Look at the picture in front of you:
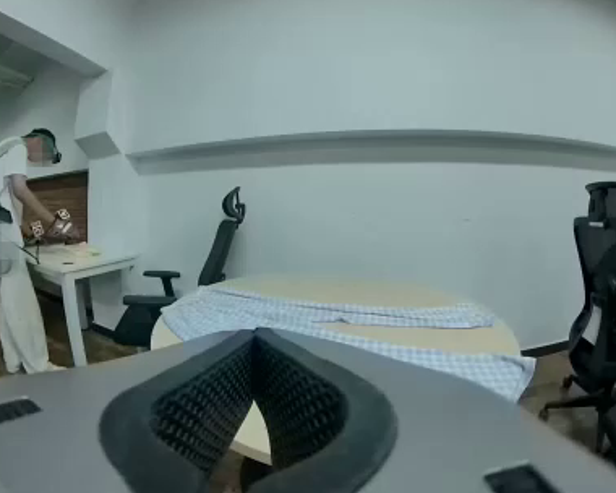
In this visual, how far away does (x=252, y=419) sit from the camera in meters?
0.320

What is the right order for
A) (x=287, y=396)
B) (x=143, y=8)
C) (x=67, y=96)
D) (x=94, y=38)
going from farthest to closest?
(x=67, y=96), (x=143, y=8), (x=94, y=38), (x=287, y=396)

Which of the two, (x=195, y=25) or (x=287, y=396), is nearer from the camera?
(x=287, y=396)

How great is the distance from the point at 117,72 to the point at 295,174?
157.2cm

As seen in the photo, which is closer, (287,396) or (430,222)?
(287,396)

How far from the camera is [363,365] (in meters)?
0.082

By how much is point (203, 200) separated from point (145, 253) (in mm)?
656

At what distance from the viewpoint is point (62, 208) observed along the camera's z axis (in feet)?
5.563

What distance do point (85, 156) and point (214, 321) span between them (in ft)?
7.004

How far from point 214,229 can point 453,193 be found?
151.1cm

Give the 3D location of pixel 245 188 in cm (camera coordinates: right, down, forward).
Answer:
(-39.3, -36.5, 149.7)

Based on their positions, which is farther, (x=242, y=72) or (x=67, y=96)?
(x=67, y=96)

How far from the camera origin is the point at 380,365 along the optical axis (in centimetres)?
8.1

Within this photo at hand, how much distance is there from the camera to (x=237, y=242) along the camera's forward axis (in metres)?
1.539

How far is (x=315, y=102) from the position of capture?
126.1 centimetres

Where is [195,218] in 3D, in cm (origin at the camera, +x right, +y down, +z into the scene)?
(-76.1, -18.1, 154.4)

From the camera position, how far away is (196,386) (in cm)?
6.7

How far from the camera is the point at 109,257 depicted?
47.36 inches

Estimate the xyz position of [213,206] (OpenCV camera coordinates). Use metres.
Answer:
(-0.624, -0.256, 1.527)

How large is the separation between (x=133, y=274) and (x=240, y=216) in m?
0.887

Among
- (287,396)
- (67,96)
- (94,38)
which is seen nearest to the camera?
(287,396)

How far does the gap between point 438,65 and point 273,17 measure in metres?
1.095

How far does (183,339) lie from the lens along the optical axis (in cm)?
50.9
